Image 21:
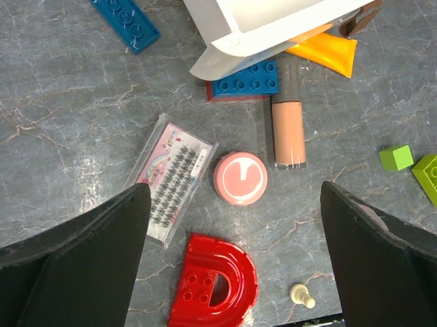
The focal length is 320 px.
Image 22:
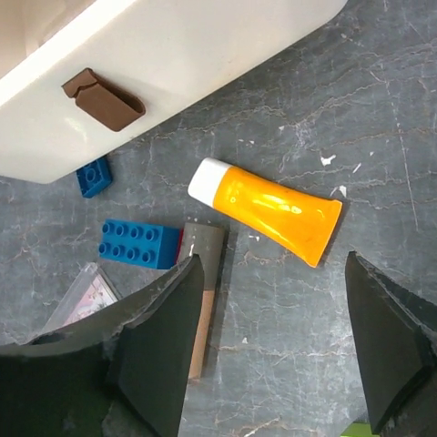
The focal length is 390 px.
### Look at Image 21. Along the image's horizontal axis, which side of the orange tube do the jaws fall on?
left

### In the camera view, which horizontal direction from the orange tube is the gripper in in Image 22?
left

